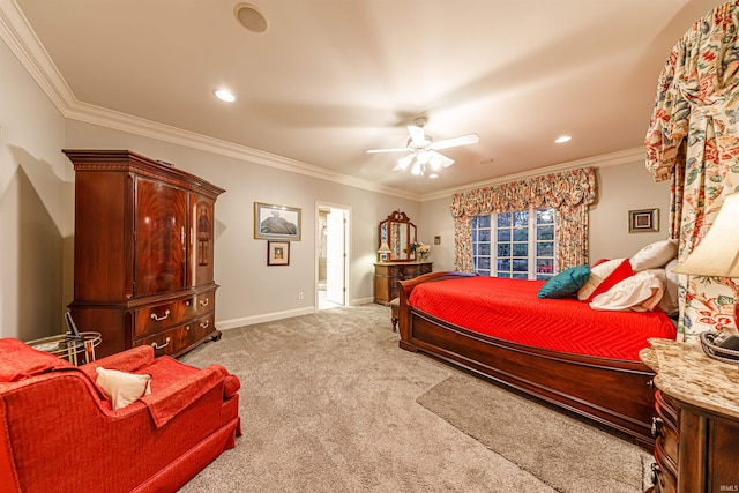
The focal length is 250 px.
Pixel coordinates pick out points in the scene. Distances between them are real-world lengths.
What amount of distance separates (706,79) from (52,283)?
4.87 meters

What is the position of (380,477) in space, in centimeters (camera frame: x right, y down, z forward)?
(6, 120, 130)

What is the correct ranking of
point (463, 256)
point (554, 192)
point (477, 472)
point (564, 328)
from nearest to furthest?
point (477, 472) < point (564, 328) < point (554, 192) < point (463, 256)

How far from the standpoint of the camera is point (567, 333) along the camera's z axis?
1.80m

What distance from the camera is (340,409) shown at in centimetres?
185

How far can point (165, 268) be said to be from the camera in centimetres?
247

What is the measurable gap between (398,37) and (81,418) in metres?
2.53

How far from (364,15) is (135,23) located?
5.02ft

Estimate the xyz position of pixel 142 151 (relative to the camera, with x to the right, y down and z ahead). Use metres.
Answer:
(-2.68, -1.12, 2.96)

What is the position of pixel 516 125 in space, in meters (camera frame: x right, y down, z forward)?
(1.71, -1.41, 2.91)

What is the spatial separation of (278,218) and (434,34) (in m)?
3.21

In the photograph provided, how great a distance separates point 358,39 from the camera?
1753 mm

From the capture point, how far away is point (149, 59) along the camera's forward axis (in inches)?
78.0

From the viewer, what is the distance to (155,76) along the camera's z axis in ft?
7.13

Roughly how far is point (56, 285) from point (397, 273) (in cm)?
465

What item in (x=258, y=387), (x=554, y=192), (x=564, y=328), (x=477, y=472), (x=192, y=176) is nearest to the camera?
(x=477, y=472)

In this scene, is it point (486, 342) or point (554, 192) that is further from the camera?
point (554, 192)

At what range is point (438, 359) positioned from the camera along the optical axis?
2668 mm

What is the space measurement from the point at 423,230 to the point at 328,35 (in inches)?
199

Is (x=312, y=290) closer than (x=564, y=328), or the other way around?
(x=564, y=328)

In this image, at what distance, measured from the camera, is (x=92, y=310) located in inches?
83.0

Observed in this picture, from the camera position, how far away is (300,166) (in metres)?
4.27
